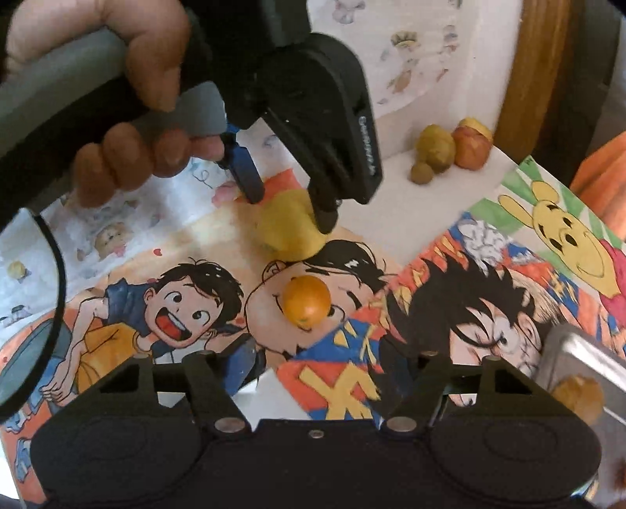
In reality, the smaller orange fruit at [305, 299] is 3.4 cm wide.
Going straight from the cloth at [112, 345] to the plain yellow fruit at [285, 223] covers 16.1 cm.
Looking through the camera, the plain yellow fruit at [285, 223] is about 20.7 cm away.
